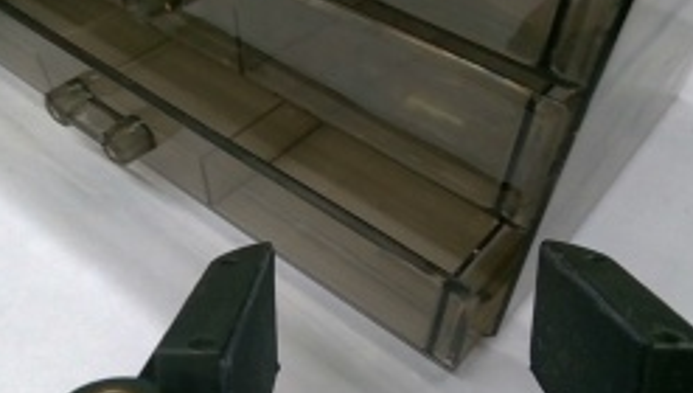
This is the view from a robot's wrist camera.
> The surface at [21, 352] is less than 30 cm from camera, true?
Yes
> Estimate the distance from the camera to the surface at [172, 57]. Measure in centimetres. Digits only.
21.7
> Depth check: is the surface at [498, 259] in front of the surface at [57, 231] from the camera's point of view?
Yes
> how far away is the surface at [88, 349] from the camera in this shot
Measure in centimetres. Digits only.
14.1
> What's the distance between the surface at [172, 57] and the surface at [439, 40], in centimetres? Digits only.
13.4
